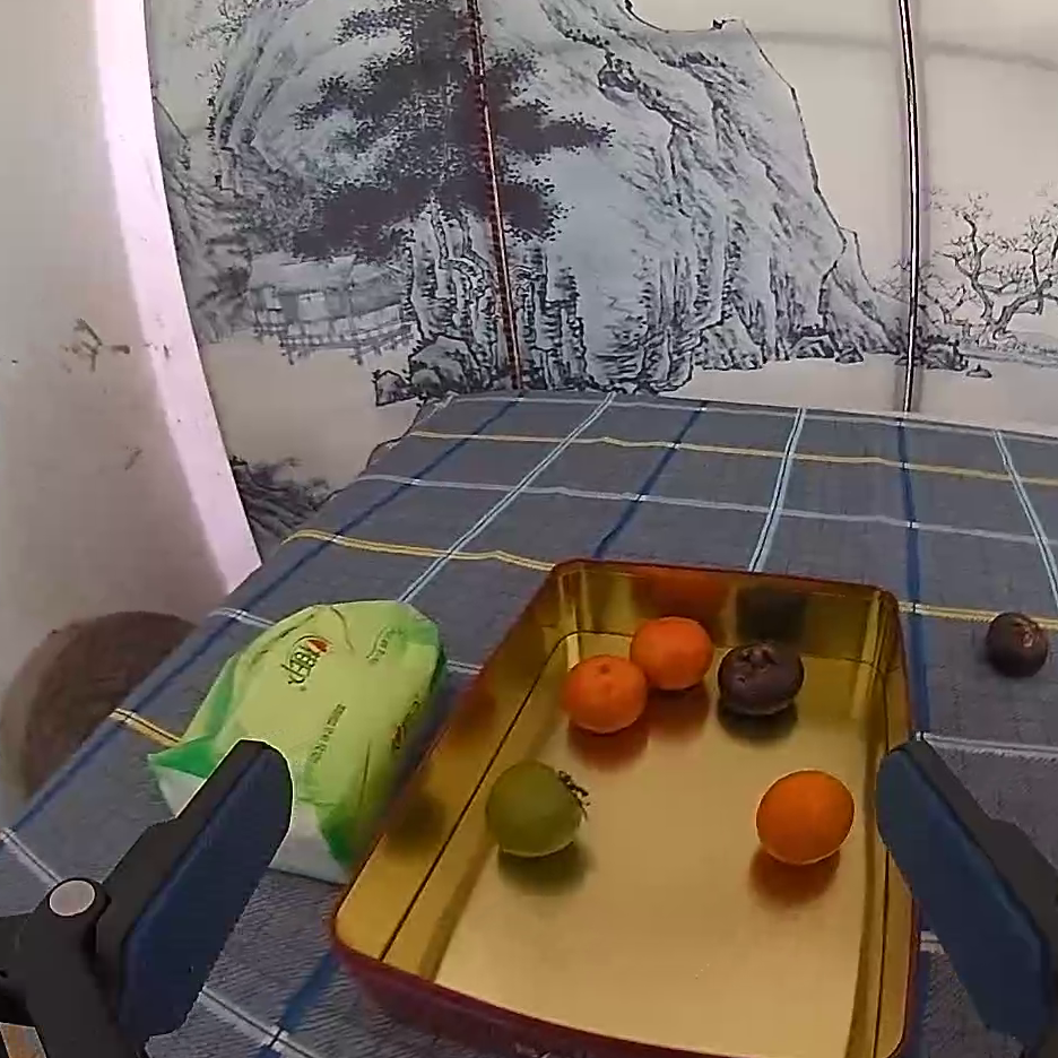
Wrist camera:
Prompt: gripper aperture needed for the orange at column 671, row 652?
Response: about 0.036 m

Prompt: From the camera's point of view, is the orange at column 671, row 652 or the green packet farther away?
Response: the orange

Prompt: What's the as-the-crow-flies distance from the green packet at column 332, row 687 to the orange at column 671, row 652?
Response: about 0.154 m

